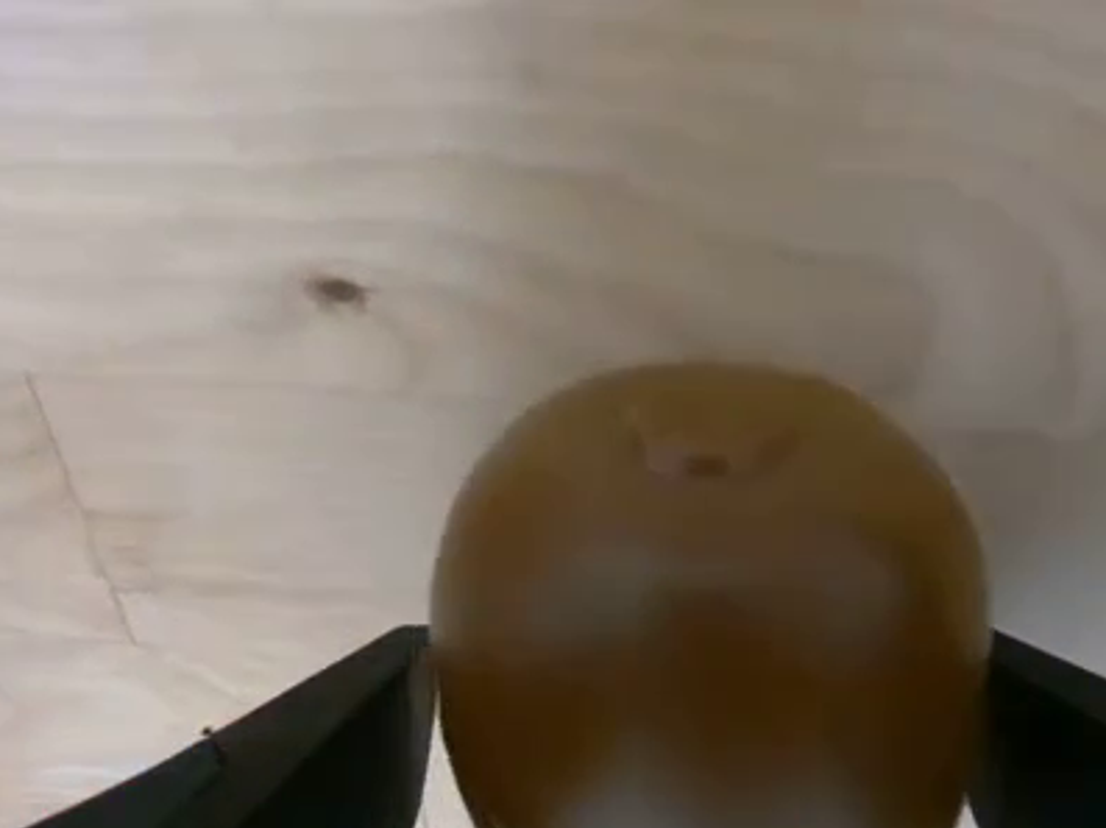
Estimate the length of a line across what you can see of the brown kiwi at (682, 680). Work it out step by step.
Real size ~ 5.4 cm
Endpoints: (435, 680), (984, 680)
Size in the image = 984 - 435 = 549 px
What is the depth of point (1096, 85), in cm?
7.8
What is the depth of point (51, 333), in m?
0.114
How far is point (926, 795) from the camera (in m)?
0.082
